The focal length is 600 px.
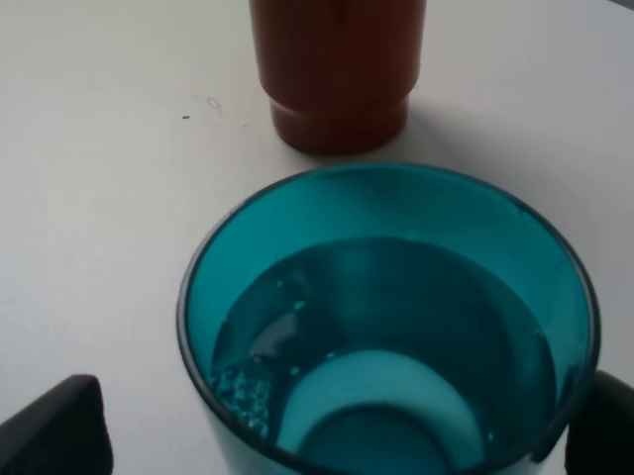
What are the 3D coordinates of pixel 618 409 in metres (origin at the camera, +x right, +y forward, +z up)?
(0.045, 0.091, -0.025)

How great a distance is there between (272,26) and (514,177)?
125 mm

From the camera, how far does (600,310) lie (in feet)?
0.722

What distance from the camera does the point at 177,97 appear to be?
329mm

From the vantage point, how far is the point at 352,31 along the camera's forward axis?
238 millimetres

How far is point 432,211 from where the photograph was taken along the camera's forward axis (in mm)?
130

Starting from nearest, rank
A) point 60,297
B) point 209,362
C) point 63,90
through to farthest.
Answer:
point 209,362
point 60,297
point 63,90

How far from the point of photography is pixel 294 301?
0.142 metres

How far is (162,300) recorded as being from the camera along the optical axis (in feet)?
0.751

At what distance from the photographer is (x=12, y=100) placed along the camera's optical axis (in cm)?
33.3

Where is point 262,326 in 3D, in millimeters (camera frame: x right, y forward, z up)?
(-13, 137, -20)

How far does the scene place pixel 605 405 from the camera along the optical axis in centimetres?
9.4

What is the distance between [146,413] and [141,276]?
6.1 cm

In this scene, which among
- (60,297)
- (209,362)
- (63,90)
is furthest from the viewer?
(63,90)

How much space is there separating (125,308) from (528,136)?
20.2 centimetres

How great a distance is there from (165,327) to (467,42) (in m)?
0.250

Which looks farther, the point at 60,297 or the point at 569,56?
the point at 569,56

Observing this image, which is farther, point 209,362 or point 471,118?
point 471,118

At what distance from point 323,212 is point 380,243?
17mm

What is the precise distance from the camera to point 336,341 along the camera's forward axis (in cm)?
15.5

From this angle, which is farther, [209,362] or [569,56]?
[569,56]

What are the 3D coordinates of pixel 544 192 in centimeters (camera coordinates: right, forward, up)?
(9.9, 26.7, 2.0)

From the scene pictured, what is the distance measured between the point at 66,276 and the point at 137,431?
7.9 cm
